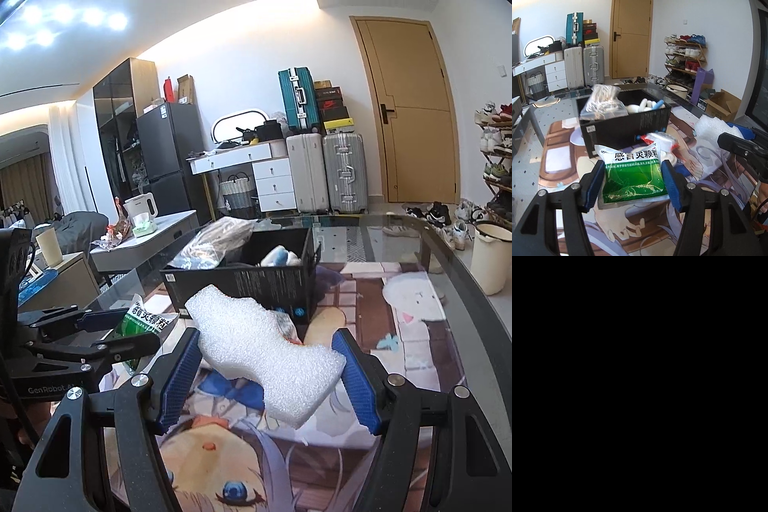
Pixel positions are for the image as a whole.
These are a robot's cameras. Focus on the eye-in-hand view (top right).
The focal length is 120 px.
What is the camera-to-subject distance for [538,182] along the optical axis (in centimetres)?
14.0

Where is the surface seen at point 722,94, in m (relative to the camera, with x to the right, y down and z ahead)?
(1.037, -0.428, 1.214)

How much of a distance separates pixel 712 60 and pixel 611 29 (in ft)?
6.314

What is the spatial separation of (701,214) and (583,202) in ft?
0.236

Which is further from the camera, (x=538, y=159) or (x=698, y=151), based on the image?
(x=538, y=159)

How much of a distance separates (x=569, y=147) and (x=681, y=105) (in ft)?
1.326

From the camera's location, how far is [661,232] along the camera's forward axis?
11.2 centimetres

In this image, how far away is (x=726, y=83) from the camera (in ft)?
3.919

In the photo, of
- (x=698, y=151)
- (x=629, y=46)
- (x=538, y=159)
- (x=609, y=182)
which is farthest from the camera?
(x=629, y=46)

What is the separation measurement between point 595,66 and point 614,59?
70.1 cm

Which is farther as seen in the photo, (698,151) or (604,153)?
(698,151)

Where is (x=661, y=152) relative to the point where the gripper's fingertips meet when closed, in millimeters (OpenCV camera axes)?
(45, 4, 77)

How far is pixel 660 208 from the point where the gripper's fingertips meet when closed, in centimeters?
8.5

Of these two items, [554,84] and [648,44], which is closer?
[554,84]

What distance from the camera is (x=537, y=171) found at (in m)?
0.565

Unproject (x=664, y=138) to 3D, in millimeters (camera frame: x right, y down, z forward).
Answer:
(42, 18, 209)

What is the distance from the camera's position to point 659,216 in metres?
0.132

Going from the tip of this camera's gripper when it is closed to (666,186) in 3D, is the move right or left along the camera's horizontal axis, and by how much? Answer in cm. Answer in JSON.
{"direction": "right", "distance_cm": 3.1}

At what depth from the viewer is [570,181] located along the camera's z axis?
160mm

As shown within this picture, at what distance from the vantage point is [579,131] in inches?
10.48

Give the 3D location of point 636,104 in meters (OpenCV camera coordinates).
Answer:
(-0.008, -0.066, 0.332)

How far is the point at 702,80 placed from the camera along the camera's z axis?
4.252 feet

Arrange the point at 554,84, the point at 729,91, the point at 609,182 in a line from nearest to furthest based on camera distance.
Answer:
the point at 609,182 < the point at 729,91 < the point at 554,84

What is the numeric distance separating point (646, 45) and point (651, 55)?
0.893 ft

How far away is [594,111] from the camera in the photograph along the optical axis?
191 millimetres

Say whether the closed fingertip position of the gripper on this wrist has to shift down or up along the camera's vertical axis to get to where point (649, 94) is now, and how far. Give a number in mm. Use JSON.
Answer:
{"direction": "up", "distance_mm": 123}

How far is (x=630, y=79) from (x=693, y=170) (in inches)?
101.07
